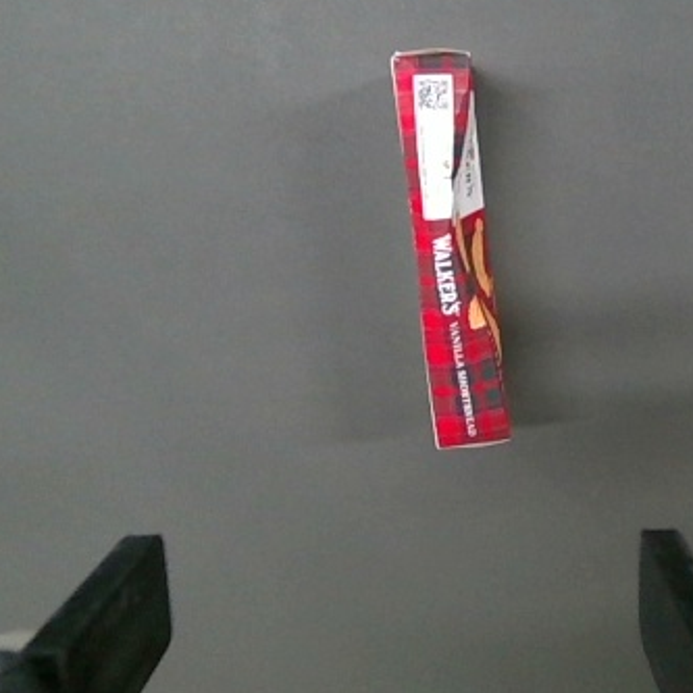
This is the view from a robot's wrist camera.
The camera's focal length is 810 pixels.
L/R offset from the fingertips to the narrow box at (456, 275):
Right: 0.013 meters
forward distance from the gripper tips along the gripper's pointing direction to the narrow box:
0.273 meters
